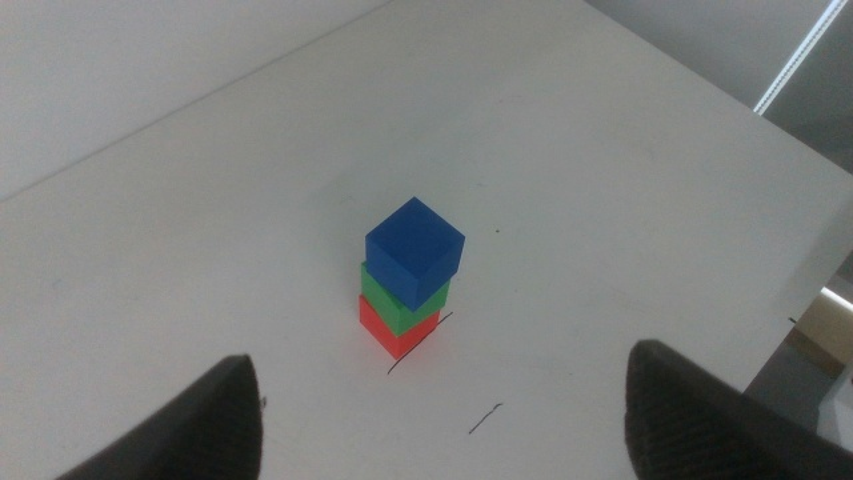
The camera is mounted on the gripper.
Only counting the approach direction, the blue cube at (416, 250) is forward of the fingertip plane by 11.0 in.
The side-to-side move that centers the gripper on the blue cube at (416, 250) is 0.4 in left.
